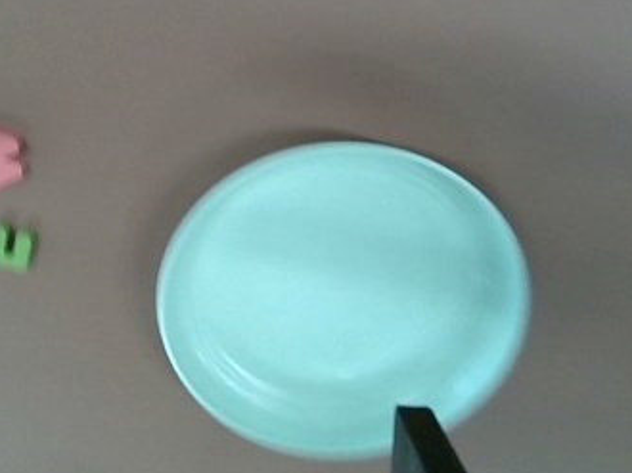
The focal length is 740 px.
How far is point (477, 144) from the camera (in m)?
0.389
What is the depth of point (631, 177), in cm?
39.1
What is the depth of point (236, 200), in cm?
39.7
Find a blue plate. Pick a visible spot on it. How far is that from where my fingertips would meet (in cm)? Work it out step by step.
Where the fingertips would meet: at (181, 422), depth ≈ 16.4 cm
Blue plate: at (343, 284), depth ≈ 41.9 cm
Ahead = object depth − fingertip depth = 41.9 − 16.4 = 25.5 cm
Right of the fingertips ≈ 7.5 cm
Down from the fingertips ≈ 1.5 cm
Straight-line distance = √(ahead² + right² + down²) = √(25.5² + 7.5² + 1.5²) = 26.6 cm
